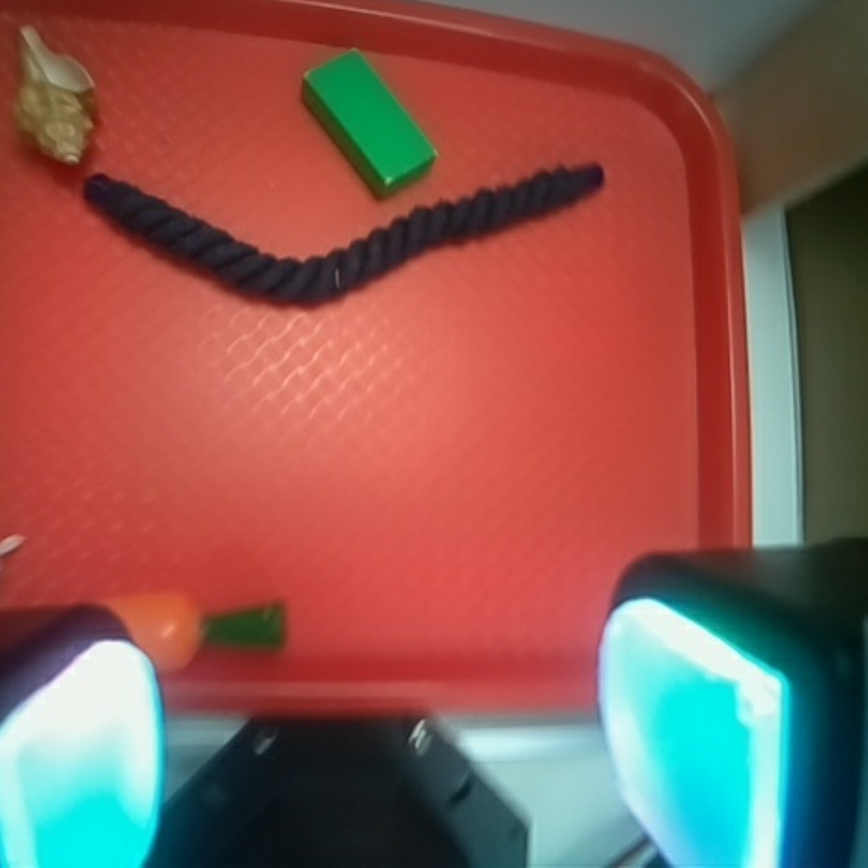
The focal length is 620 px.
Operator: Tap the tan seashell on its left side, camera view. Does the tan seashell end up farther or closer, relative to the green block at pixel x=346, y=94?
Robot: closer
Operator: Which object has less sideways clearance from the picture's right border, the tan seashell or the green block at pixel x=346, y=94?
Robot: the green block
